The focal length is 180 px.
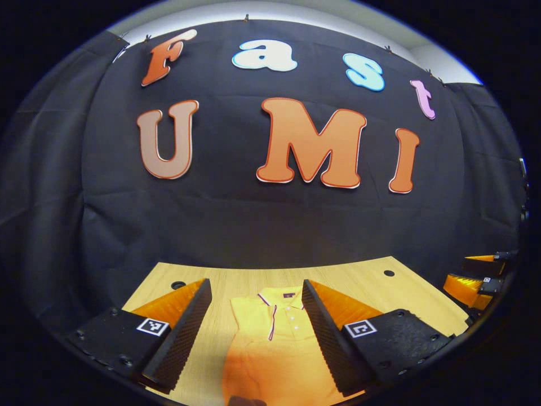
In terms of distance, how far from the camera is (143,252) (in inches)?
22.64

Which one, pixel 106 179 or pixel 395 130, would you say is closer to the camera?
pixel 106 179

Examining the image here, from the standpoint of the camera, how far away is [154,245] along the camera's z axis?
1.917 feet

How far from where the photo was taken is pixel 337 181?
571 mm

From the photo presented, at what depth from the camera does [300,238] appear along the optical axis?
651mm

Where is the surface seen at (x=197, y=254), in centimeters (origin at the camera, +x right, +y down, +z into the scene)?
(-28.2, 22.6, 63.4)

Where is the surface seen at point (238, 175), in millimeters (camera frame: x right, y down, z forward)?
(-101, -99, 563)

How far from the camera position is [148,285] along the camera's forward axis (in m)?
0.462

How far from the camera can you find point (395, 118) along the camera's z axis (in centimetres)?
50.9

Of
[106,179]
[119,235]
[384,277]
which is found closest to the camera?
[106,179]

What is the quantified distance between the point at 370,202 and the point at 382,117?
37.8 cm

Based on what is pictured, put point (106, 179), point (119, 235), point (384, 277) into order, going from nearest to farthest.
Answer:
1. point (106, 179)
2. point (119, 235)
3. point (384, 277)

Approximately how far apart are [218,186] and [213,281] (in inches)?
15.26

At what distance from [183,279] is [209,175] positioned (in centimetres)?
44.0

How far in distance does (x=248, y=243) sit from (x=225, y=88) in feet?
2.063

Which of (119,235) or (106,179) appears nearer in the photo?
(106,179)

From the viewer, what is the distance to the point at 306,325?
38.3 cm

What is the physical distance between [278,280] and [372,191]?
52.2 cm

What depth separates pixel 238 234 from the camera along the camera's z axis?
62.9cm

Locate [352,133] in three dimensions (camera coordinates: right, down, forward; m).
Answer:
(0.274, -0.258, 0.513)

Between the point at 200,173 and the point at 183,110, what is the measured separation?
25.6cm

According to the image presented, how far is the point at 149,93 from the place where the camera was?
429 mm
